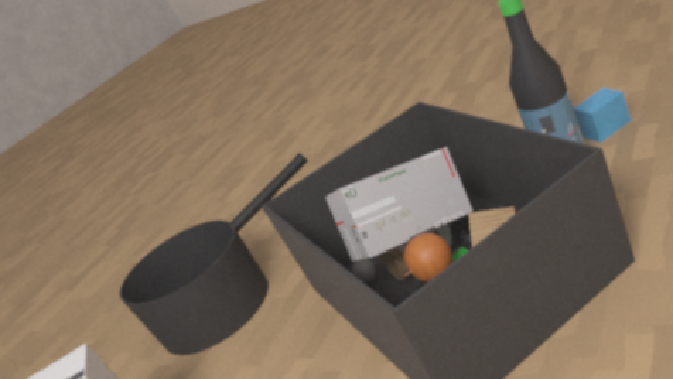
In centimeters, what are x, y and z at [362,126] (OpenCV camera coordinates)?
(6.4, -14.6, 154.7)

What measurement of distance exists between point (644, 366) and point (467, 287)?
20.4 centimetres

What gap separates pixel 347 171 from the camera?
3.380 ft

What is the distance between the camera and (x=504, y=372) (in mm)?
724

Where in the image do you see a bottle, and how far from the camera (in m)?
(536, 78), 0.874 m

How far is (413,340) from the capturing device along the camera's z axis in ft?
2.16

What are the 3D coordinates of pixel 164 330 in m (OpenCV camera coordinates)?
(-0.256, 0.214, 1.055)

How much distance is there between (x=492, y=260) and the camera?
2.221ft

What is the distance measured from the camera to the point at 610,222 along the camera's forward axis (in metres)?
0.74

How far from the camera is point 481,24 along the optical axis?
1.78 metres

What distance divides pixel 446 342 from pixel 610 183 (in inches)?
10.44

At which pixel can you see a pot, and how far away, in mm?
(212,293), 1035 mm

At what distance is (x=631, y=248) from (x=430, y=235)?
24.9 centimetres

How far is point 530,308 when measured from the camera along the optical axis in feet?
2.36

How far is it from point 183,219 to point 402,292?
75.2 cm

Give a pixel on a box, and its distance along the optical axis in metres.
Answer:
(399, 204), 0.840 metres

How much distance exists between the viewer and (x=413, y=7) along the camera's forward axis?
87.85 inches
